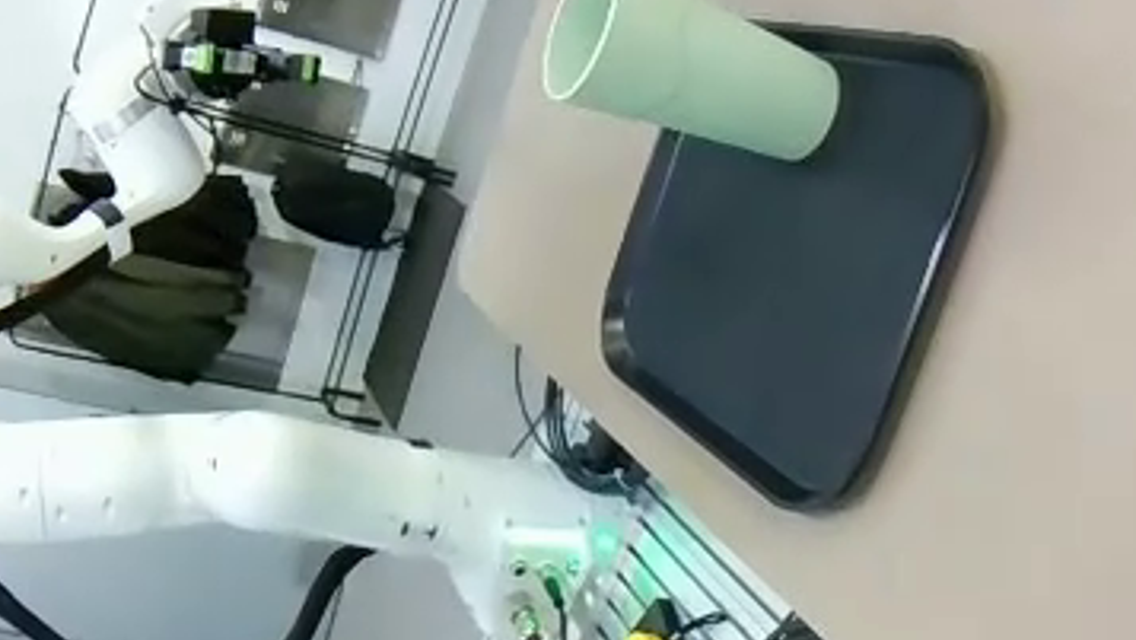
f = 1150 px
Width-wise, the cup at (641, 46) comes in at 6.9 centimetres.
Physically, the cup at (641, 46) is about 17.1 centimetres in length.
The 3D distance between the cup at (641, 46) and the tray at (774, 291) comes to 17.4 centimetres.
